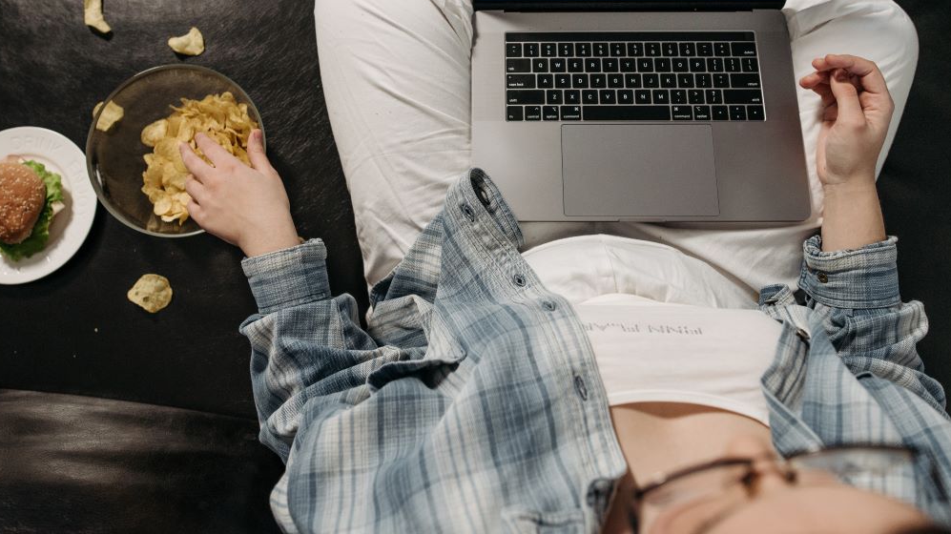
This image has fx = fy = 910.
Is the width of the glass bowl of chips above 15 cm? -> Yep.
Estimate the physical length of the laptop keyboard from the picture. Report lengths in centimeters. -> 28.2 cm end to end.
What is the true 3D distance from the laptop keyboard near (631,76) to the glass bowl of chips near (155,141)? Report lengths in centimeters. -> About 55.2 cm, straight-line.
What is the Euclidean distance between the hamburger near (15,205) and the silver laptop near (643,8)? Report lengths in centimeters. -> ~73.0 cm
what depth is the glass bowl of chips at
Report lengths in centimeters. -> About 105.7 cm.
